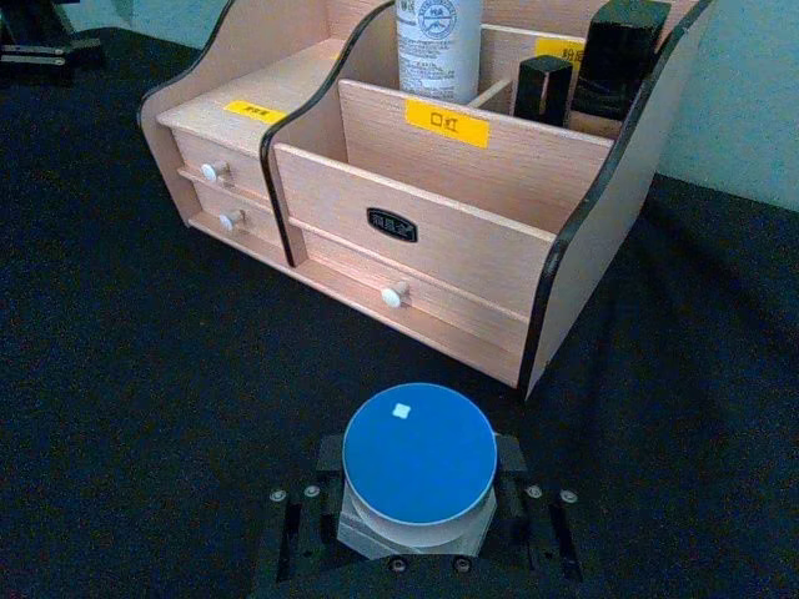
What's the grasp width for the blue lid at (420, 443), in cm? approx. 4.5 centimetres
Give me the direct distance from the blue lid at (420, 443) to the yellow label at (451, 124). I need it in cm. approx. 17.3 centimetres
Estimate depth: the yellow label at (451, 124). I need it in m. approx. 0.255 metres
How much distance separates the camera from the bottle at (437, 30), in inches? approx. 9.5 inches
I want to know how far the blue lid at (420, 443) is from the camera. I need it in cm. approx. 14.9 centimetres
